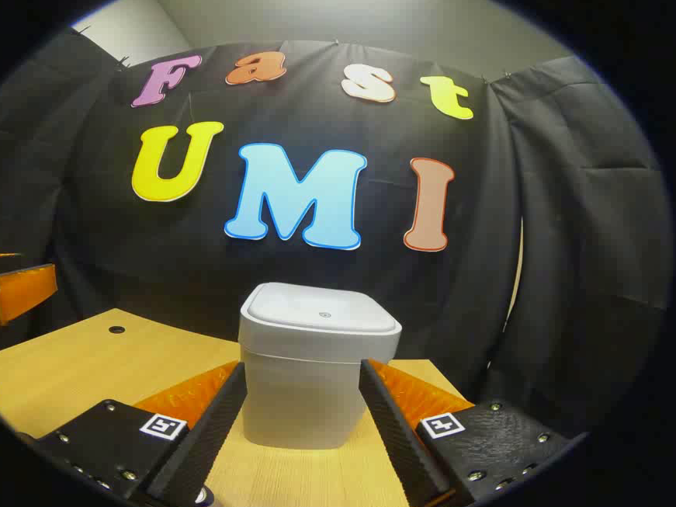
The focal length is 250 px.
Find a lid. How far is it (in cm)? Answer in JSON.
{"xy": [288, 304], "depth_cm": 31.5}
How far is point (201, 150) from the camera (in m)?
0.621
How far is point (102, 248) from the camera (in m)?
0.674
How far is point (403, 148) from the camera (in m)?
0.599
